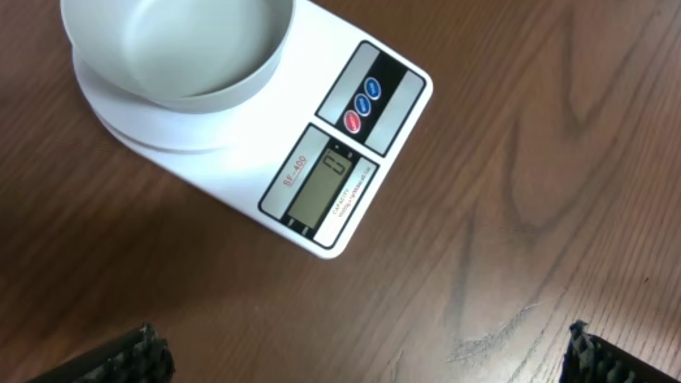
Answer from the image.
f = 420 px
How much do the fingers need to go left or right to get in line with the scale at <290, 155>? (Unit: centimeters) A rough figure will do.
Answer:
left by 5 cm
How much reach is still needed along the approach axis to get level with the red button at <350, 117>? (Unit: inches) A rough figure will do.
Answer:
9 in
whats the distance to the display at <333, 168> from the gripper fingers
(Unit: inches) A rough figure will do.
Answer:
8 in
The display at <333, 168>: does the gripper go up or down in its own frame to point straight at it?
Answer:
down
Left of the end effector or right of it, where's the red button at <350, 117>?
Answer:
left
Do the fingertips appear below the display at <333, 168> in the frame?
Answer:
yes
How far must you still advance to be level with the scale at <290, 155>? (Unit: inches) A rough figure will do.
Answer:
8 in
